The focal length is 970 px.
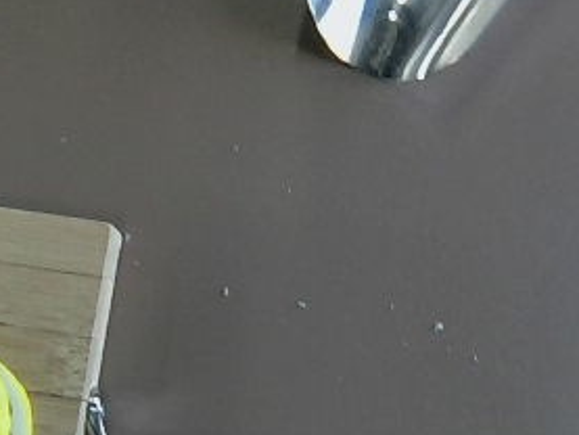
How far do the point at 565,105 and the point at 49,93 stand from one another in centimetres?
20.1

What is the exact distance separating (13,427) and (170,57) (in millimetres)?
154

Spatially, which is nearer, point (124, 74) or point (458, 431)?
point (458, 431)

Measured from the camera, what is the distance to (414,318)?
36.4 cm

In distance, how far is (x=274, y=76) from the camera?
0.384 metres

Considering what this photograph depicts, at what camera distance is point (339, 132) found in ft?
1.244

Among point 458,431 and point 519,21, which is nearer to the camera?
point 458,431

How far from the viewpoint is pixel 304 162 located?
37.7 cm

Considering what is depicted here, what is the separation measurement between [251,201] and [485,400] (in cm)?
11.6

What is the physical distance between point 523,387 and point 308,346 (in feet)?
0.269

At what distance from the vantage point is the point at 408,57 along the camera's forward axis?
0.376 meters

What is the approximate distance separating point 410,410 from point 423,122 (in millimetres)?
111

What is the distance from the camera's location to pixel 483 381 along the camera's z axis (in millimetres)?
359

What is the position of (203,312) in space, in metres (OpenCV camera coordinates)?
(-0.033, 0.036, 0.366)

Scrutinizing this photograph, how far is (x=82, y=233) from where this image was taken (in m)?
0.356

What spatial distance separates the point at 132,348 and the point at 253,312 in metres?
0.048

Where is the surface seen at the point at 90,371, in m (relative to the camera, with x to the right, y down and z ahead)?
(-0.073, 0.056, 0.349)

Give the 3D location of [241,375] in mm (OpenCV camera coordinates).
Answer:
(-18, 59, 361)

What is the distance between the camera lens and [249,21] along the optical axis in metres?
0.389

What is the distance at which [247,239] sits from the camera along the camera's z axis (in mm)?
371
